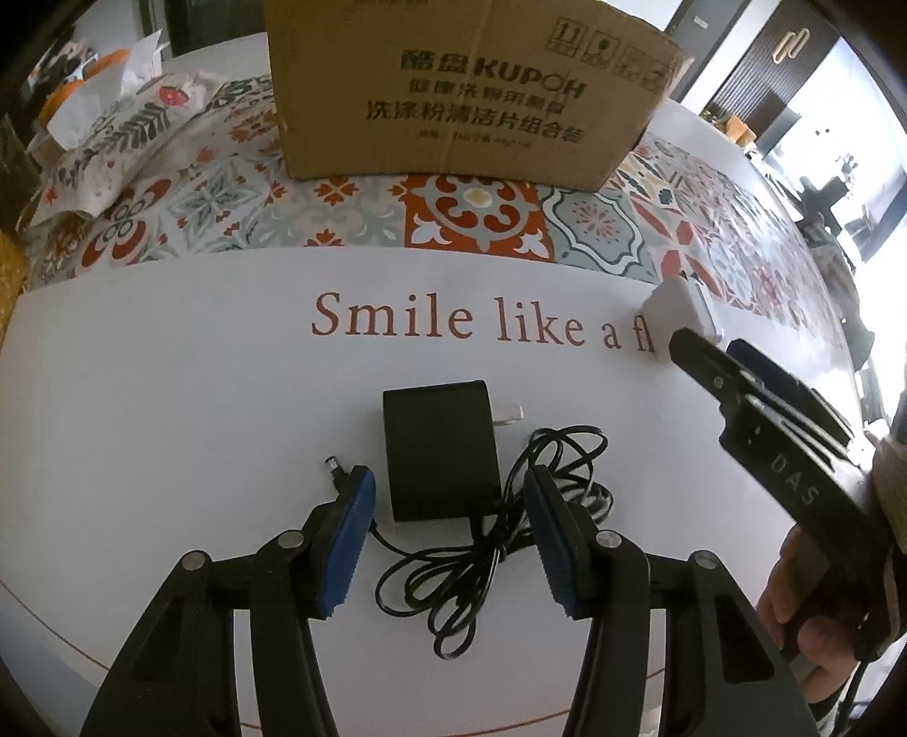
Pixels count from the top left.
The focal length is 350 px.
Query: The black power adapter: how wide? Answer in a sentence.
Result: It's about 41 mm across.
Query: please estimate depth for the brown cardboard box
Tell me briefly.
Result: Close to 139 mm.
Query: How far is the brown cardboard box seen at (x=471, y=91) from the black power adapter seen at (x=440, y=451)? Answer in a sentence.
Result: That's roughly 185 mm.
